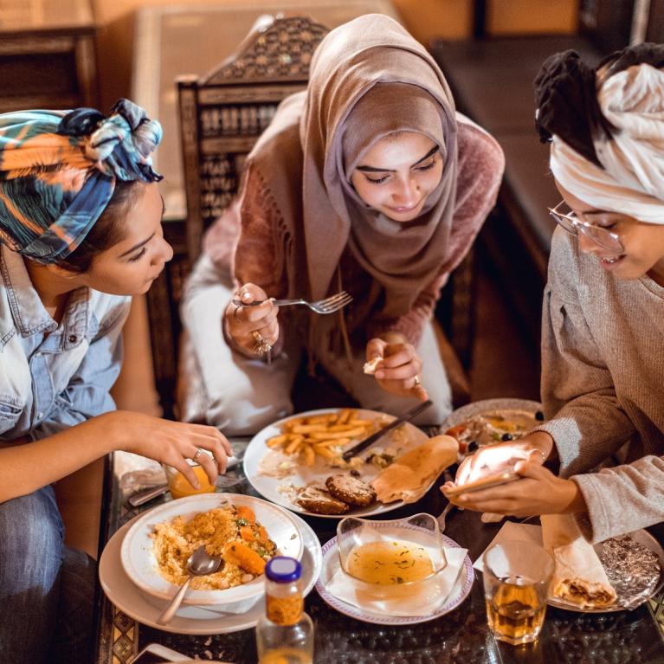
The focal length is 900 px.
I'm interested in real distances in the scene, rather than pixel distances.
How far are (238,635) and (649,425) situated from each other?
847 mm

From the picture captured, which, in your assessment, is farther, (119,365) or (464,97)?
(464,97)

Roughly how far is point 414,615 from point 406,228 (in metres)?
1.10

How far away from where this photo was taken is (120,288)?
1.61 m

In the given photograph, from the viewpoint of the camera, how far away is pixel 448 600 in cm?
134

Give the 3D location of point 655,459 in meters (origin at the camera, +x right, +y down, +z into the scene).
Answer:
(0.52, 0.20, 1.44)

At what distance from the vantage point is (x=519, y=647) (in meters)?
1.28

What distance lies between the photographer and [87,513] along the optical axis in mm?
2609

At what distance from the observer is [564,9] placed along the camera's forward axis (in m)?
4.82

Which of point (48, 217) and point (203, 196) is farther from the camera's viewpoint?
point (203, 196)

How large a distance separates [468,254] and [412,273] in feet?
1.90

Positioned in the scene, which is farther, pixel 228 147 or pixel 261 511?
pixel 228 147

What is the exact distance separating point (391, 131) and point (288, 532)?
2.79 feet

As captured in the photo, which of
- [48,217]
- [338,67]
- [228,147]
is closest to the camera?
[48,217]

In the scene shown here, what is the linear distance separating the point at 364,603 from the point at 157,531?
0.35 metres

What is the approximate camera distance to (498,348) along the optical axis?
3.54 m

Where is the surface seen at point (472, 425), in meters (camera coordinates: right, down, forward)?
(0.28, 0.19, 1.82)

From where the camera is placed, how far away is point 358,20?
6.95 ft

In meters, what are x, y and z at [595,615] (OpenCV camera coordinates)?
(0.39, 0.42, 1.33)

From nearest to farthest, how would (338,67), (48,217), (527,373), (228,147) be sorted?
(48,217) → (338,67) → (228,147) → (527,373)

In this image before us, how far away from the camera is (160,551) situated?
1.40 metres

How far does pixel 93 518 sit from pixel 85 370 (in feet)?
2.87

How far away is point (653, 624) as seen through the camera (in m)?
1.32
